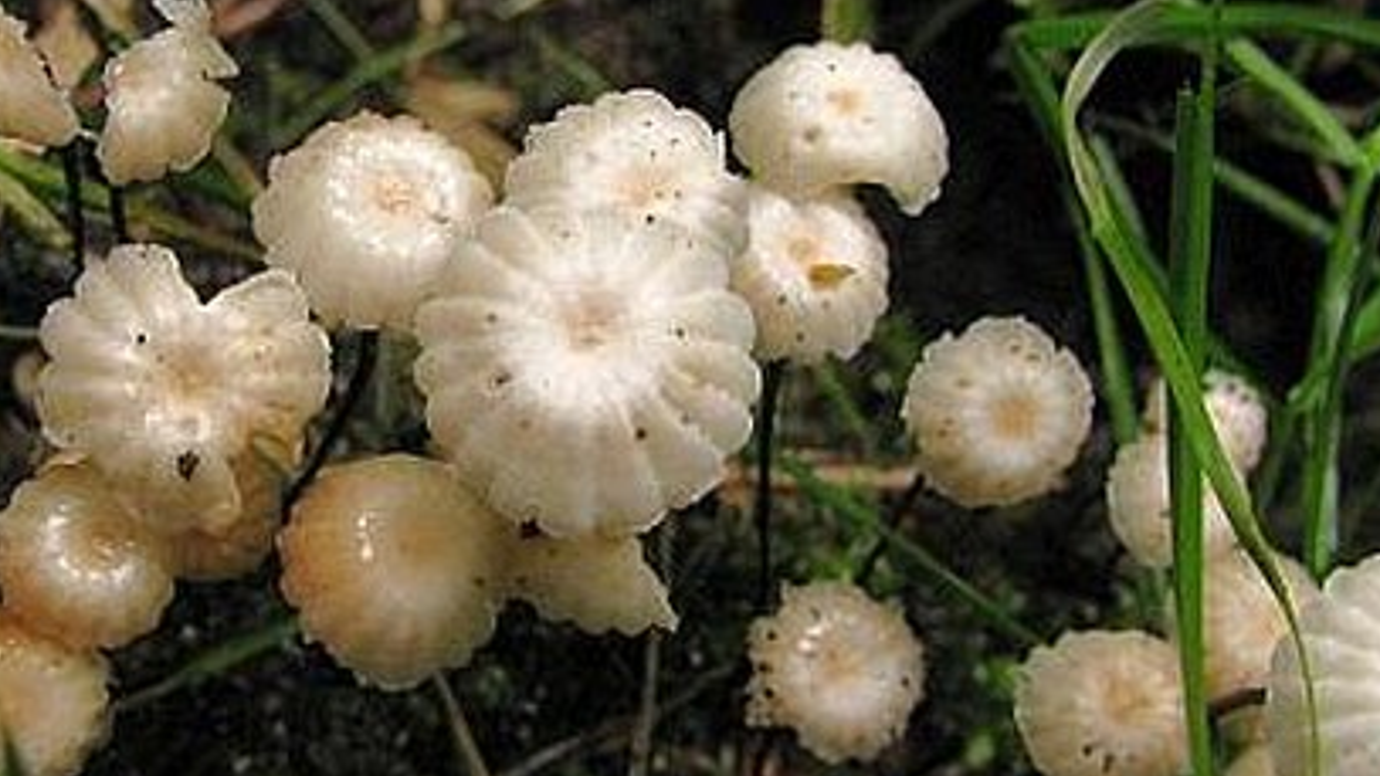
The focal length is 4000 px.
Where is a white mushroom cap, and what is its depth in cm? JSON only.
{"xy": [584, 371], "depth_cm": 12.6}
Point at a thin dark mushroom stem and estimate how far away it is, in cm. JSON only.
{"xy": [764, 486], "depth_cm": 15.1}
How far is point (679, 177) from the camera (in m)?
0.13
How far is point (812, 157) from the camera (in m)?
0.14
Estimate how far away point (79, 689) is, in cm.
13.6
